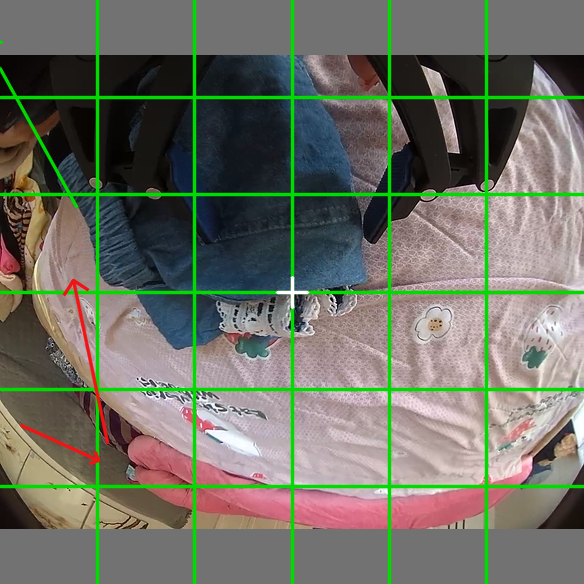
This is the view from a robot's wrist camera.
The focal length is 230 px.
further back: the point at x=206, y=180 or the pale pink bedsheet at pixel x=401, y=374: The pale pink bedsheet at pixel x=401, y=374.
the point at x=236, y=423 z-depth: 29.4 centimeters.
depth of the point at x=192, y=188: 7.6 centimeters.
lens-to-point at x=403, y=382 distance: 17.8 centimeters.
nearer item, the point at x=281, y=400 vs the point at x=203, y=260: The point at x=203, y=260.
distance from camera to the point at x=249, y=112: 7.6 centimeters.
